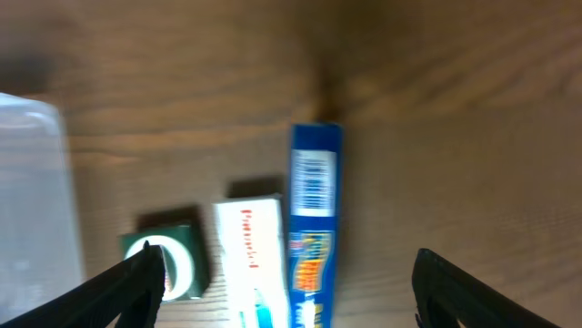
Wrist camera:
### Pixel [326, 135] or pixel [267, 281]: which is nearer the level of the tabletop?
pixel [267, 281]

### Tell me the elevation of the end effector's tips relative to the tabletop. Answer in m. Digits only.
0.162

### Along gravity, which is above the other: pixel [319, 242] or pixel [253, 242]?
pixel [319, 242]

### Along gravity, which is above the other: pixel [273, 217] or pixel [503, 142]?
pixel [273, 217]

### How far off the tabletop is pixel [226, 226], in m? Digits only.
0.028

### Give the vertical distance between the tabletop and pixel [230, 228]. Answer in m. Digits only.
0.028

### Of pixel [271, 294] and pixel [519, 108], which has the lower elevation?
pixel [519, 108]

